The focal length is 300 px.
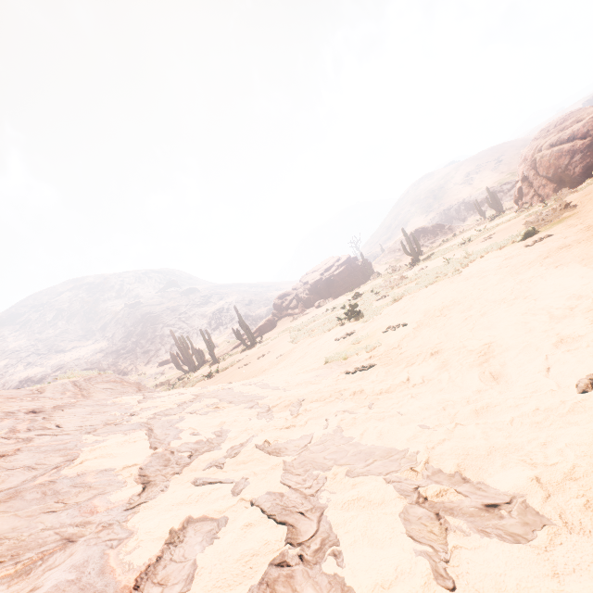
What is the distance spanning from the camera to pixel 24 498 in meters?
1.38

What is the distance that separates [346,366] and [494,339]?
7.89 ft

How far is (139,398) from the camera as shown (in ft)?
15.3

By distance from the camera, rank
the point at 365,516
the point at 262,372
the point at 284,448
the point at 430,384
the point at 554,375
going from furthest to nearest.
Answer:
the point at 262,372, the point at 430,384, the point at 554,375, the point at 284,448, the point at 365,516

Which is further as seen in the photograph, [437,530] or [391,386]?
[391,386]

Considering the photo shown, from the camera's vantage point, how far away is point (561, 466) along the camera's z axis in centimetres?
132

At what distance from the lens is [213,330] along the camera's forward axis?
65.7 m

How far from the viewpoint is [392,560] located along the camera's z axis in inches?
35.4

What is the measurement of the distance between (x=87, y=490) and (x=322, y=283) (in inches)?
1300

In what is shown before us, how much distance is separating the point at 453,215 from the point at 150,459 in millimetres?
73247

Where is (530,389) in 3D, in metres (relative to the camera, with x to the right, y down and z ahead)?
(1.80, 0.72, 2.28)

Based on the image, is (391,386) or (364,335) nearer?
(391,386)

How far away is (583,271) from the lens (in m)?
4.39

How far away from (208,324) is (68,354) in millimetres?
34521

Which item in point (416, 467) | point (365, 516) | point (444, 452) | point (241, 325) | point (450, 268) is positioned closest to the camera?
point (365, 516)

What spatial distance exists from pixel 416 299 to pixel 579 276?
470cm

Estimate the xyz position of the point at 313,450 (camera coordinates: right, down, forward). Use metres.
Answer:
(0.11, 1.00, 1.91)

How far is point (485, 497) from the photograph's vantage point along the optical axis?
1.19 metres

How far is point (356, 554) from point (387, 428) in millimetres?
1332

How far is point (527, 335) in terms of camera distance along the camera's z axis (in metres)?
3.32

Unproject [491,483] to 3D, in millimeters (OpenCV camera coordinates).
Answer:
(842, 806, 1280)

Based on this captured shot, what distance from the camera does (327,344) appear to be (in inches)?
356

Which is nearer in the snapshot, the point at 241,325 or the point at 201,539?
the point at 201,539
